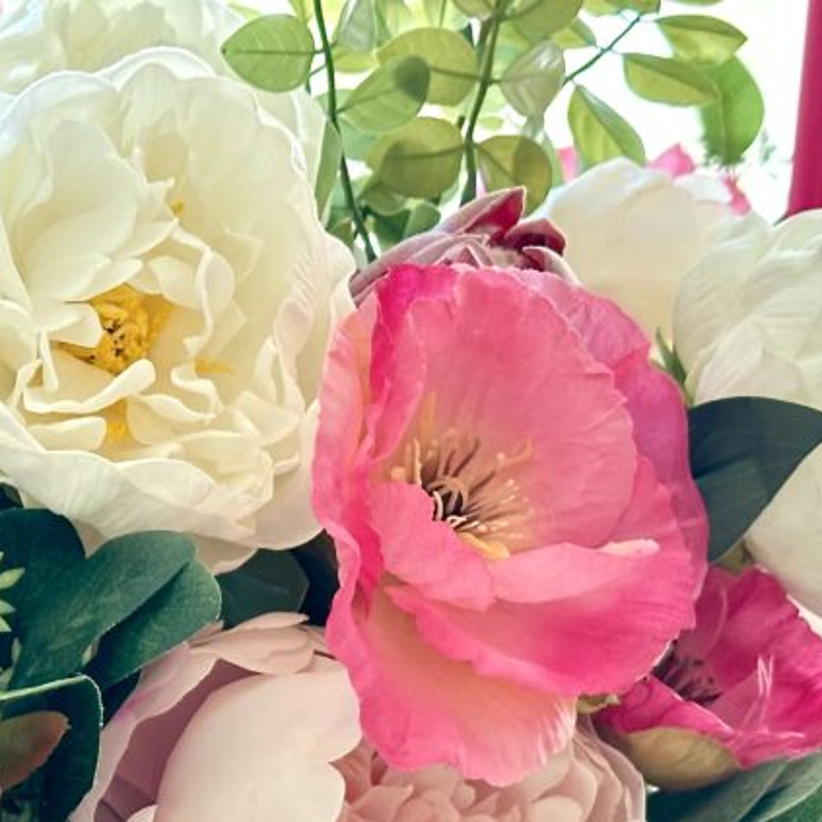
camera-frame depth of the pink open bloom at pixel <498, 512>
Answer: 0.597 m
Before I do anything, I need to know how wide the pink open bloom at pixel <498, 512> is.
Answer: 0.095 m
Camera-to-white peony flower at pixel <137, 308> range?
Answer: 0.604 m
